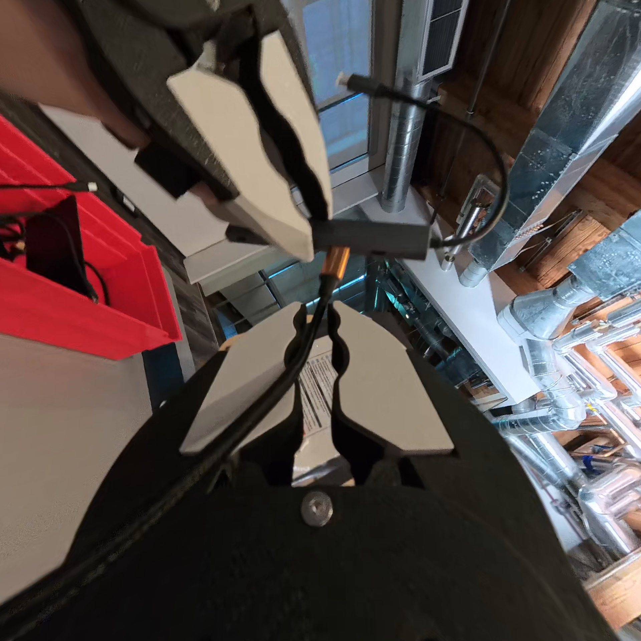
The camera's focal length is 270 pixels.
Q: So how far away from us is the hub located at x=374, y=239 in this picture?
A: approx. 0.5 ft
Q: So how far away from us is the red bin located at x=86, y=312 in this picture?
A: approx. 1.0 ft
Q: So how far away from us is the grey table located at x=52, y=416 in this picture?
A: approx. 1.0 ft
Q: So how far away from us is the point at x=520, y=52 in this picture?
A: approx. 6.8 ft
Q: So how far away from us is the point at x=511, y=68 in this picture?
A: approx. 7.2 ft
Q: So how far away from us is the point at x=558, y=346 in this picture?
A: approx. 7.3 ft
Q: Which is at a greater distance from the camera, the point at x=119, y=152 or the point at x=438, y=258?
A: the point at x=438, y=258
